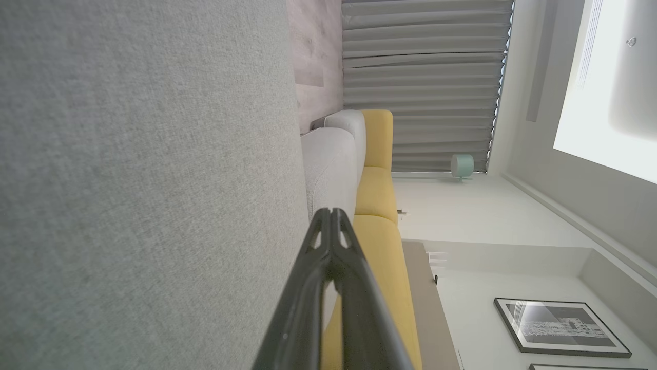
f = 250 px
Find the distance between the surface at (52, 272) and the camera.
0.094 metres.
